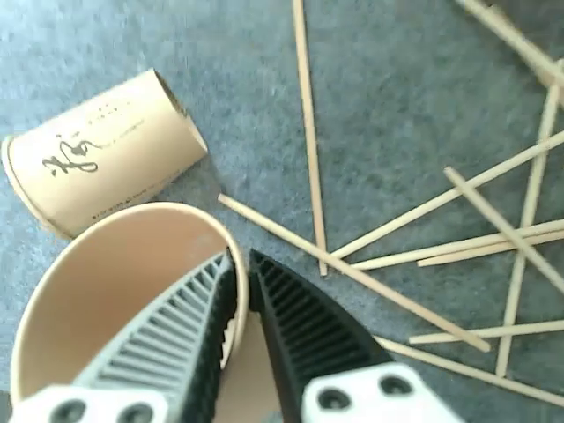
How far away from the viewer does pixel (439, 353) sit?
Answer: 269 millimeters
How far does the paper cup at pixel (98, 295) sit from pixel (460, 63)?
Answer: 224 millimeters
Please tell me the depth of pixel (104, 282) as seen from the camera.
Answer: 168 millimeters
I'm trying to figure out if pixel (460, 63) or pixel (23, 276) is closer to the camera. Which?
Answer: pixel (460, 63)
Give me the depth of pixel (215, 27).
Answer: 239 millimeters
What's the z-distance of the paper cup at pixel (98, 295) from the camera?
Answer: 167 millimeters
